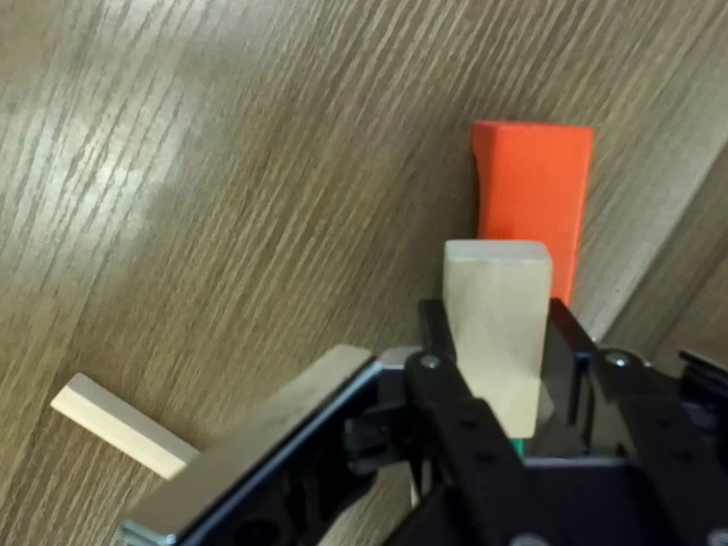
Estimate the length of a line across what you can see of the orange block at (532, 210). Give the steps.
Real size ≈ 3.1 cm
Endpoints: (479, 204), (582, 216)
Size in pixels = √((582 - 479)² + (216 - 204)²) = 104 px
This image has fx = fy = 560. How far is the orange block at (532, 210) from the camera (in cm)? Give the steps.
Depth = focal length × real size / size in pixels = 560 × 3.1 / 104 = 16.7 cm
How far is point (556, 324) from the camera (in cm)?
15.2
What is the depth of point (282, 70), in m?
0.177
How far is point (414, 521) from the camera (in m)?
0.084
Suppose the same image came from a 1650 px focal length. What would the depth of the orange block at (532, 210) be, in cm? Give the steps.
Depth = focal length × real size / size in pixels = 1650 × 3.1 / 104 = 49.2 cm
